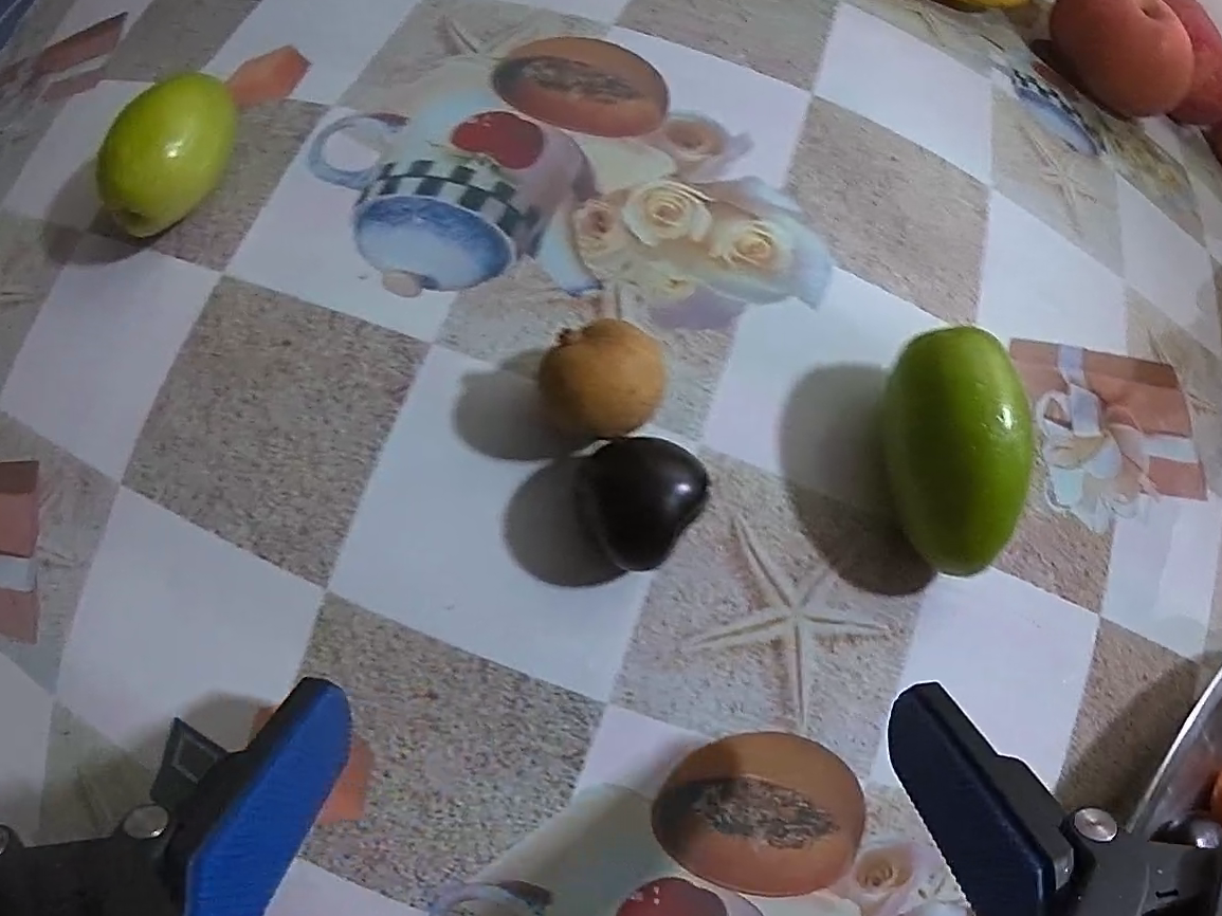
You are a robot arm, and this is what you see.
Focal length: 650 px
If every pixel's y is replaced by the image height minus y, which side of the small tan fruit at x=600, y=376 does the large green fruit at x=959, y=419 land on, left or right?
(A) left
(B) right
Answer: (B)
If this photo were rotated a quarter turn clockwise, which part would the large green fruit at x=959, y=419 end up in, bottom or top?
(A) top
(B) bottom
Answer: (B)
